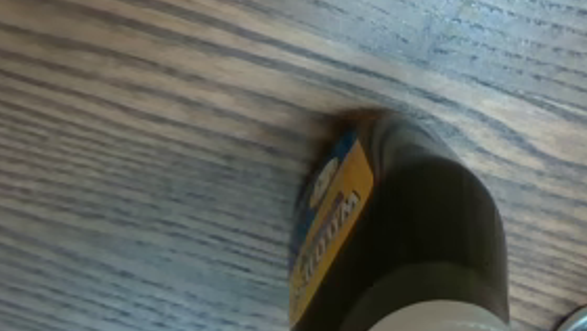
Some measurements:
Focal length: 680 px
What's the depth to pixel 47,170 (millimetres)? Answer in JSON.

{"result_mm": 186}

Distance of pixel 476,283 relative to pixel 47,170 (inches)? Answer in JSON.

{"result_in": 4.9}

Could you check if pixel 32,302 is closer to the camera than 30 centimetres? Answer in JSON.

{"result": true}

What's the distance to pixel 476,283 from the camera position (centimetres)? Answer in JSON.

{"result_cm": 10.3}

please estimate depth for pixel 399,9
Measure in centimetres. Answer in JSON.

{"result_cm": 17.5}

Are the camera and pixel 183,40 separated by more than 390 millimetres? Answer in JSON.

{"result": false}

